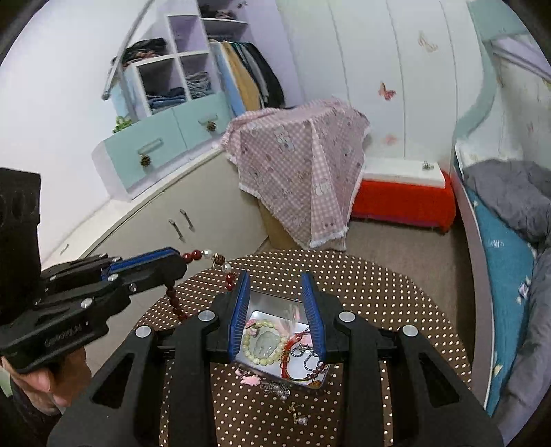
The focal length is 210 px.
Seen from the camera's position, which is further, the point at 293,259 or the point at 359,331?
the point at 293,259

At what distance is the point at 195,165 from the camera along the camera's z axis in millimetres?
884

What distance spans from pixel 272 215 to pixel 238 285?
1.11 metres

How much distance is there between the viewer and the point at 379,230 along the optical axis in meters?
1.32

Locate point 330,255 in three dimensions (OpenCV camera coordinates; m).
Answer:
(0.098, 0.056, 0.361)

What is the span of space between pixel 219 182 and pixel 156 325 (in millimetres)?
800

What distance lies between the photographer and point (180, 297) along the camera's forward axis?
36.2 centimetres

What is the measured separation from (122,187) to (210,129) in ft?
1.76

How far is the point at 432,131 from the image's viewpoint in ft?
3.41

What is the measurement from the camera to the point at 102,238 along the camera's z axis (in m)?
0.57

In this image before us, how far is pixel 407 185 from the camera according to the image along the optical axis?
1.08 meters

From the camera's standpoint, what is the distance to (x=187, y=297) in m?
0.36

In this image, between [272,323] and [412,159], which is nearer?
[272,323]

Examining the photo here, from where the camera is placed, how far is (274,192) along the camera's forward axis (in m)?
1.10

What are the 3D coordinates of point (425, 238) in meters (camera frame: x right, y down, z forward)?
(0.993, 0.095, 1.137)

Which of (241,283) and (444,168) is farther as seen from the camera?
(444,168)

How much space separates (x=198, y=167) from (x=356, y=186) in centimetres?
91.3
